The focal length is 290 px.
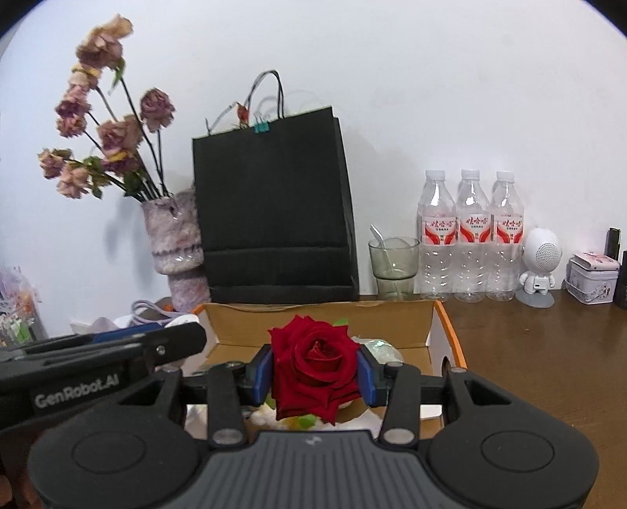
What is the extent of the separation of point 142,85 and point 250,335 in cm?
63.8

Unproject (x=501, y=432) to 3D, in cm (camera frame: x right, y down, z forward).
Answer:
(4.2, 3.4, 5.0)

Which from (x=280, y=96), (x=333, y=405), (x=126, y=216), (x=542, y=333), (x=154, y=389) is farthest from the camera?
(x=126, y=216)

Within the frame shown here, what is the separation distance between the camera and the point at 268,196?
42.3 cm

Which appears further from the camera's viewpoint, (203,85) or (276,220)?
(203,85)

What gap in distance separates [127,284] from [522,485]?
36.00 inches

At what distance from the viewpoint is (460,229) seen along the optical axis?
42.3 cm

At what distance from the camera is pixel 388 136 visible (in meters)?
0.441

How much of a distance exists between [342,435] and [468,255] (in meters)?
0.458

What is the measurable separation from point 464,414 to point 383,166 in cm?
47.1

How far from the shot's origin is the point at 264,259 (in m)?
0.458

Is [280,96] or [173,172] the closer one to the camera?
[280,96]

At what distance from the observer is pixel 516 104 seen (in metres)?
0.348

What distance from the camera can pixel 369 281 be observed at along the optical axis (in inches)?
21.00

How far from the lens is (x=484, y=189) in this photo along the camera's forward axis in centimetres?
42.7

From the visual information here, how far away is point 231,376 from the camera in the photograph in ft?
0.284

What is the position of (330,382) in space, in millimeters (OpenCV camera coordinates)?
(7, 43, 119)

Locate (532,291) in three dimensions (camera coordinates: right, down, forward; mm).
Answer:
(393, 16, 419)

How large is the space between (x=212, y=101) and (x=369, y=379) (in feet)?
1.950

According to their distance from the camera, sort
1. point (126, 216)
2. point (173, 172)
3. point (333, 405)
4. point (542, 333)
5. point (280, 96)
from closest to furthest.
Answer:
point (333, 405) < point (542, 333) < point (280, 96) < point (173, 172) < point (126, 216)

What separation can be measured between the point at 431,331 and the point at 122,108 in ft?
2.742

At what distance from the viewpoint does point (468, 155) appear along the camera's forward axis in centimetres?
41.5

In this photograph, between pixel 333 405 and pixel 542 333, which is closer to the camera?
pixel 333 405
